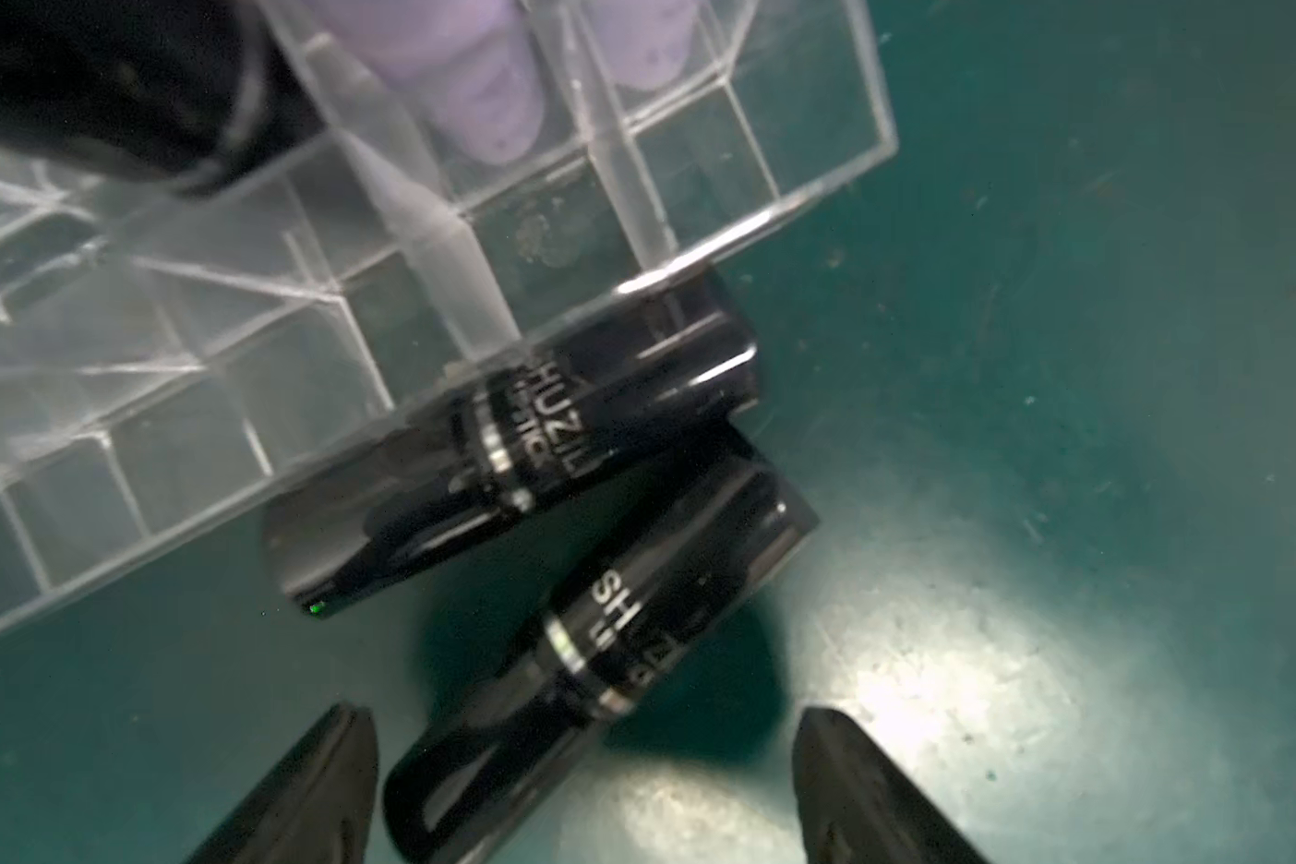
What is the longest dimension of the black lipstick near (702, 543)?
It measures roughly 75 millimeters.
What is the distance between the organizer near (186, 362) and the black lipstick near (702, 543), measured point to point?
Around 89 millimeters, point to point.
For a two-finger grasp, how wide is the black lipstick near (702, 543)?
Around 19 millimeters across.
